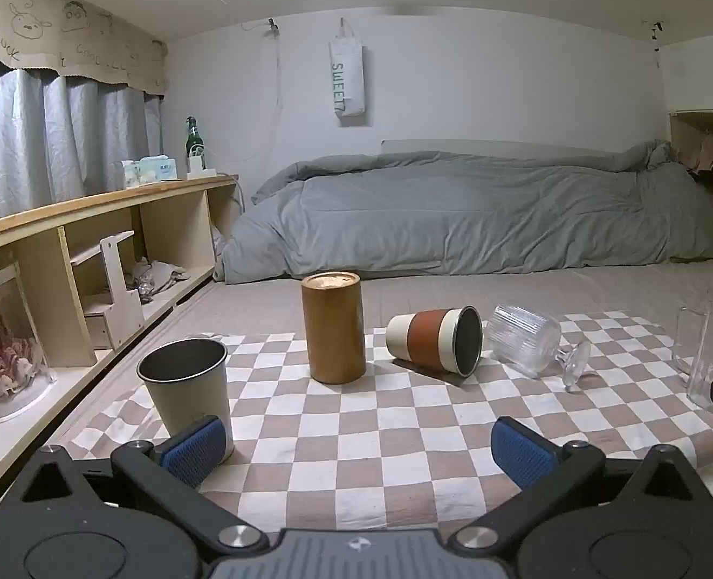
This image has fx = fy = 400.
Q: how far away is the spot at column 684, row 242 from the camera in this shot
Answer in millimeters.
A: 1078 mm
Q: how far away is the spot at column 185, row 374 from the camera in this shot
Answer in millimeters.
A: 354 mm
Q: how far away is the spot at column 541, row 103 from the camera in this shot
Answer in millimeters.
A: 1380 mm
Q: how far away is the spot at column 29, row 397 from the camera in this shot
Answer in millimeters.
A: 458 mm
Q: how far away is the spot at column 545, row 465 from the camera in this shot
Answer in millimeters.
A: 101 mm
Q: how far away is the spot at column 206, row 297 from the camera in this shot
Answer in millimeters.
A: 1010 mm
